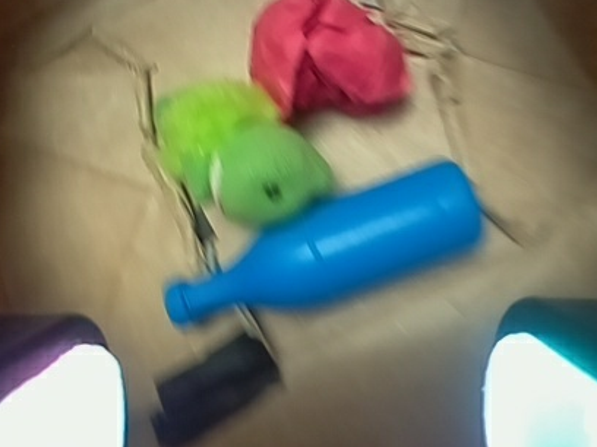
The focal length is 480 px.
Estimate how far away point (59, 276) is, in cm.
18.5
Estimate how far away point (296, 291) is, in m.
0.157
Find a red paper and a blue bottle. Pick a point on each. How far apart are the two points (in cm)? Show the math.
Red paper: at (327, 53), depth ≈ 15.1 cm
Blue bottle: at (334, 241), depth ≈ 15.4 cm
Gap in the image plane ≈ 5.9 cm
Depth gap = 15.4 - 15.1 = 0.3 cm
Total distance = √(gap in the image plane² + depth gap²) = √(5.9² + 0.3²) = 5.9 cm
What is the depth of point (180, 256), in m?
0.180
